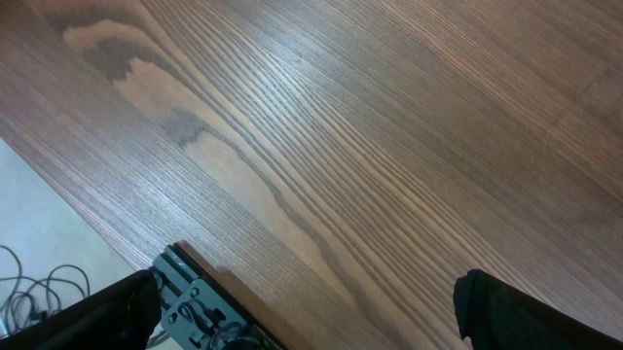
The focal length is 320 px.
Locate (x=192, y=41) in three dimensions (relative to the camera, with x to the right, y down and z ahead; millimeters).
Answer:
(-146, -162, 378)

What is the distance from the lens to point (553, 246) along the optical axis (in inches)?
12.89

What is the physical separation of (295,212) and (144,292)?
26.6cm

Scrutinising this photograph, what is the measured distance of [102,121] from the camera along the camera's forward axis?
1.250 ft

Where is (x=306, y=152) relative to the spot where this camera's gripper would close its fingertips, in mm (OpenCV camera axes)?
(-7, -60, 262)

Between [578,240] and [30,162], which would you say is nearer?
[578,240]

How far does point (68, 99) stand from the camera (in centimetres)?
38.7

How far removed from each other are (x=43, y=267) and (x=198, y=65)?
12.00 inches

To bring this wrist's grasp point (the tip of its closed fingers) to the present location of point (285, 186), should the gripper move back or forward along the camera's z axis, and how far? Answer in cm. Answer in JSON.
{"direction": "forward", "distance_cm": 26.1}

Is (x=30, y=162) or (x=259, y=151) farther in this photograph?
(x=30, y=162)

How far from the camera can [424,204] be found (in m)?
0.342

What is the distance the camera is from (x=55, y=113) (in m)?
0.387

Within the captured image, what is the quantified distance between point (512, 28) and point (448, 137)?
14.2 cm

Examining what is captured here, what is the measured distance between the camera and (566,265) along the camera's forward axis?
1.065ft

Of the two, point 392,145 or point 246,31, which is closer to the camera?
point 392,145

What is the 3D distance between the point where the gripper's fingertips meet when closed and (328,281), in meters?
0.263

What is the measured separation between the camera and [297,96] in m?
0.362

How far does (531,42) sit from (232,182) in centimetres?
36.7

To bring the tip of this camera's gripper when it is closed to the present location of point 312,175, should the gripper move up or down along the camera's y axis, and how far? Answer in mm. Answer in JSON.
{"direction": "up", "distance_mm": 34}

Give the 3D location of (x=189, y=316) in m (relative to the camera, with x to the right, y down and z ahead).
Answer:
(-0.130, 0.147, 0.328)

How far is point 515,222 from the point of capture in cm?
33.2

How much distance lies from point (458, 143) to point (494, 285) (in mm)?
291

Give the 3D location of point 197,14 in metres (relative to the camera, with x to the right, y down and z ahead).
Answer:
(-0.141, -0.196, 0.380)

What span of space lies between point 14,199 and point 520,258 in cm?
58.8

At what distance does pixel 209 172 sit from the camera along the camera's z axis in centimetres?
36.5
